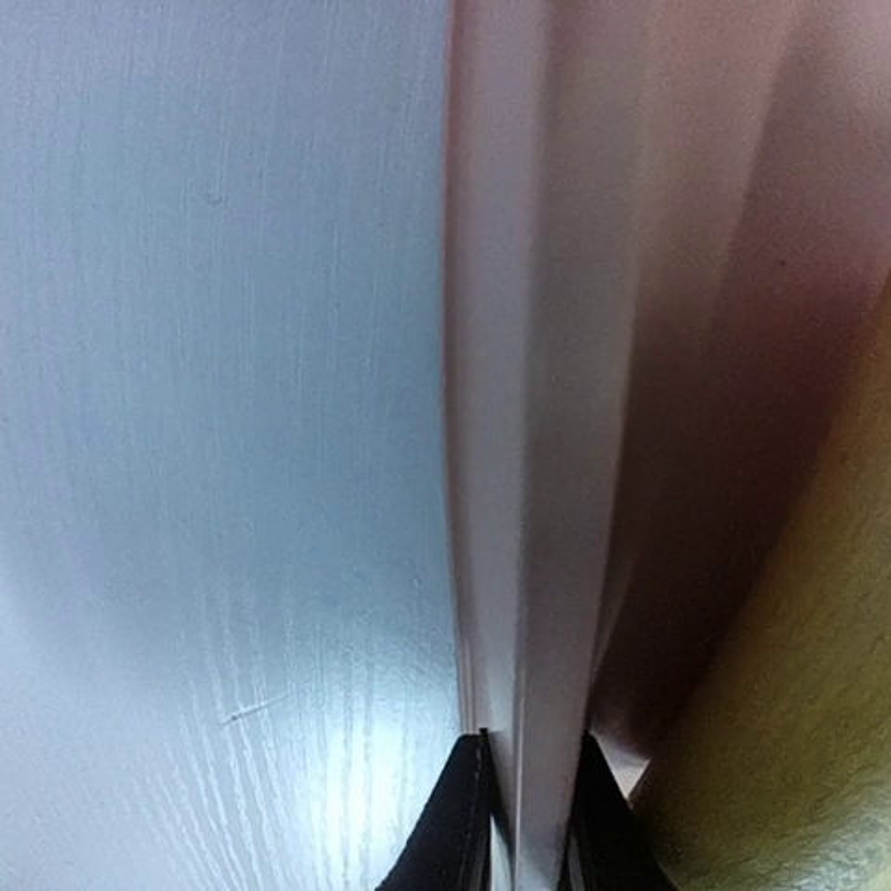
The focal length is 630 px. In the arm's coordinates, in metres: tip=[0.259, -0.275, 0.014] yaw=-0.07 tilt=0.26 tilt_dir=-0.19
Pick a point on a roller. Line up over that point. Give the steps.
Roller: pixel (884, 613)
Where the gripper would land: (535, 753)
Offset right in the picture ≈ 0.024 m
Offset up in the picture ≈ 0.052 m
Picture right, in the arm's axes = (cos(yaw), sin(yaw)) = (cos(-0.07), sin(-0.07)) = (0.998, -0.070)
Picture up, in the arm's axes = (-sin(yaw), cos(yaw)) = (0.070, 0.998)
Move = offset right × picture right + offset up × picture up = 0.024 × (0.998, -0.070) + 0.052 × (0.070, 0.998) = (0.028, 0.050) m
New position = tip + move = (0.259, -0.275) + (0.028, 0.050) = (0.287, -0.225) m
Length of the move = √(0.028² + 0.050²) = 0.057 m
Lined up before the move (within 0.02 m)? 0.057 ≥ 0.02, so no
